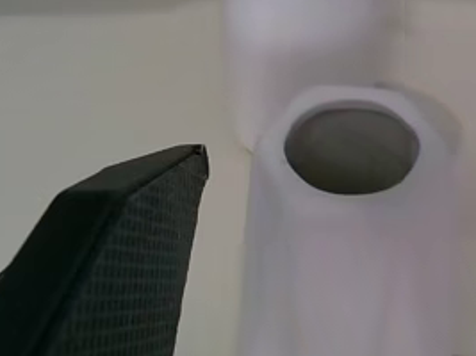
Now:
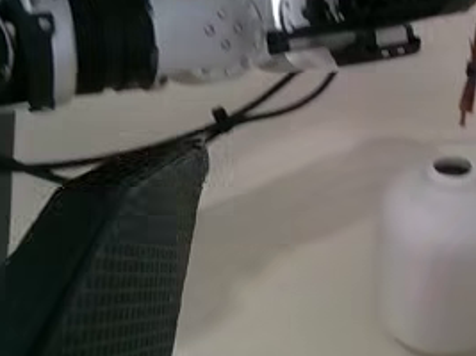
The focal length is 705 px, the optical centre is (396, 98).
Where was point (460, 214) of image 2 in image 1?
[304, 9]
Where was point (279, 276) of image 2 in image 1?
[134, 79]
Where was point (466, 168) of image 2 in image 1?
out of view
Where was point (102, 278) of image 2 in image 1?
on the gripper
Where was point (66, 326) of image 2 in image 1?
on the gripper
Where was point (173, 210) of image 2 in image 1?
on the gripper
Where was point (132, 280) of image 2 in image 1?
on the gripper
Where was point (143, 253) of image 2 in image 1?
on the gripper
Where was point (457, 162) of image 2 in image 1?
out of view
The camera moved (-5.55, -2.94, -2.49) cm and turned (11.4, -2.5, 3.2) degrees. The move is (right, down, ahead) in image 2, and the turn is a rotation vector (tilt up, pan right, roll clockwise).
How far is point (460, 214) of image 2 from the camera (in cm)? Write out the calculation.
In image 1: (304, 9)
Lens distortion: small
With the camera's turn undone = (304, 9) rotated by (-11.4, 2.5, -3.2) degrees = (335, 154)
Shift in x = 335 - 460 = -125 px
Pixels from centre = 335 - 396 = -61 px
Depth = (focal length * move right - pixels from centre * move ahead) / shift = (705 * (-5.55) - (-61) * (-2.49)) / (-125) = (-3912.75 - 151.89) / (-125) = -4064.64 / (-125) = 32.5 cm
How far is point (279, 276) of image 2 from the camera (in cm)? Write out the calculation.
In image 1: (134, 79)
Lens distortion: small
With the camera's turn undone = (134, 79) rotated by (-11.4, 2.5, -3.2) degrees = (168, 234)
Shift in x = 168 - 279 = -111 px
Pixels from centre = 168 - 396 = -228 px
Depth = (focal length * move right - pixels from centre * move ahead) / shift = (705 * (-5.55) - (-228) * (-2.49)) / (-111) = (-3912.75 - 567.72) / (-111) = -4480.47 / (-111) = 40.4 cm
